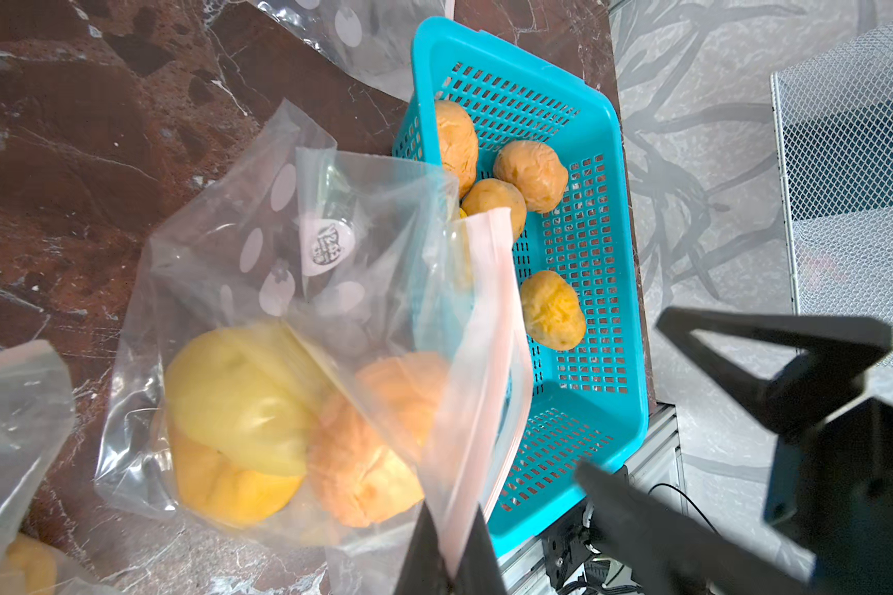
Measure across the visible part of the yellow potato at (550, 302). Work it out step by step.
True size ~ 8.5 cm
Opposite edges: (545, 270), (560, 351)
Apparent size = sqrt((560 - 545)**2 + (351 - 270)**2) = 82 px
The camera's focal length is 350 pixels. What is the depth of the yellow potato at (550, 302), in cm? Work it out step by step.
Distance from the camera = focal length * true size / apparent size = 350 * 8.5 / 82 = 36.3 cm
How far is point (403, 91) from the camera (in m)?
0.33
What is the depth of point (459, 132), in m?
0.28
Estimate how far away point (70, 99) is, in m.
0.20
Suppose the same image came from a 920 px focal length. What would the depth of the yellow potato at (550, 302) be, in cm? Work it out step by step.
Distance from the camera = focal length * true size / apparent size = 920 * 8.5 / 82 = 95.4 cm
